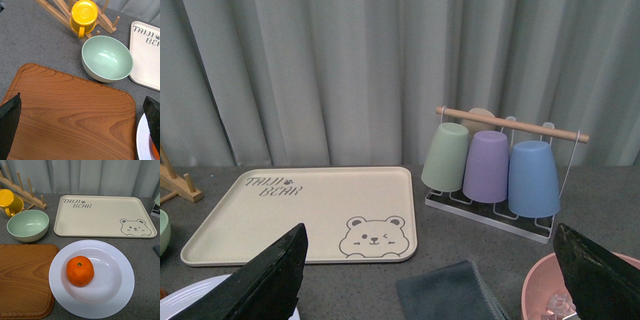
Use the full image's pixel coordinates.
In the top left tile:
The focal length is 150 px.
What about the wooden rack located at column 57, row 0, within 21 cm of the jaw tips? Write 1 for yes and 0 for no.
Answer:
0
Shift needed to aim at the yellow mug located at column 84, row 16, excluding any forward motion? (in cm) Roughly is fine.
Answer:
Right by 3 cm / up by 1 cm.
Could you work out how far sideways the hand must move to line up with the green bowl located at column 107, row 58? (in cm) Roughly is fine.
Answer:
Right by 11 cm.
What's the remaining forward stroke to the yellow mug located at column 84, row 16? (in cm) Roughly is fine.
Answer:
31 cm.
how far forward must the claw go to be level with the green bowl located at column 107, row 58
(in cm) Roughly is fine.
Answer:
31 cm.
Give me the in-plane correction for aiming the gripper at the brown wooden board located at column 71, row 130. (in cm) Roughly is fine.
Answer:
Left by 0 cm / down by 19 cm.
